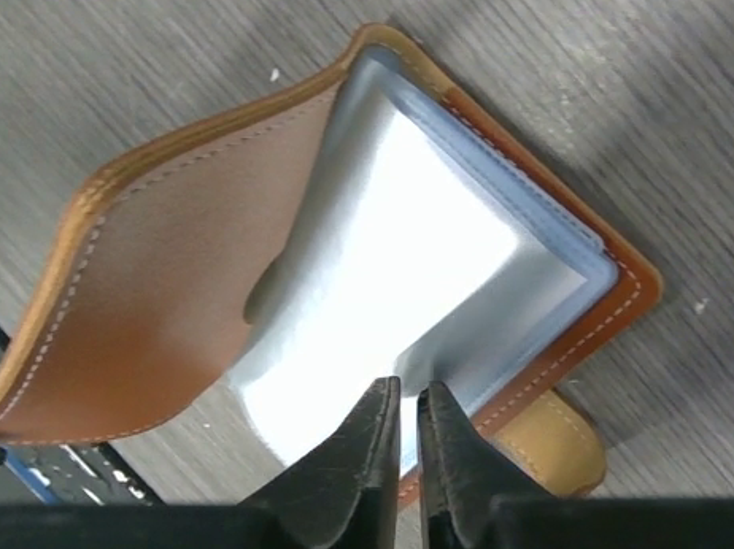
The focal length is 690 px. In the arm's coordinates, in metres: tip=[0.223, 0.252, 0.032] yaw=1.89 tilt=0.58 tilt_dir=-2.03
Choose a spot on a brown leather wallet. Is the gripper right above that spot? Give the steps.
Brown leather wallet: at (150, 303)
Where the gripper would land: (423, 372)
Gap right in the picture: about -0.029 m
Gap up in the picture: about 0.034 m
Picture right, in the arm's axes = (cos(yaw), sin(yaw)) = (cos(1.89), sin(1.89)) = (-0.314, 0.949)
Picture up, in the arm's axes = (-sin(yaw), cos(yaw)) = (-0.949, -0.314)
Move = gap right * picture right + gap up * picture up = -0.029 * (-0.314, 0.949) + 0.034 * (-0.949, -0.314) = (-0.023, -0.038) m
Goal = tip + move = (0.223, 0.252) + (-0.023, -0.038) = (0.200, 0.214) m
Length of the move = sqrt((-0.023)^2 + (-0.038)^2) = 0.044 m
Lined up (within 0.02 m)? 0.044 >= 0.02, so no
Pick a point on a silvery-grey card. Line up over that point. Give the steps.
Silvery-grey card: at (404, 256)
Where the gripper would land: (423, 372)
Gap right in the picture: about -0.004 m
Gap up in the picture: about 0.028 m
Picture right, in the arm's axes = (cos(yaw), sin(yaw)) = (cos(1.89), sin(1.89)) = (-0.314, 0.949)
Picture up, in the arm's axes = (-sin(yaw), cos(yaw)) = (-0.949, -0.314)
Move = gap right * picture right + gap up * picture up = -0.004 * (-0.314, 0.949) + 0.028 * (-0.949, -0.314) = (-0.025, -0.013) m
Goal = tip + move = (0.223, 0.252) + (-0.025, -0.013) = (0.198, 0.239) m
Length of the move = sqrt((-0.025)^2 + (-0.013)^2) = 0.028 m
Lined up already (within 0.02 m)? 0.028 >= 0.02, so no
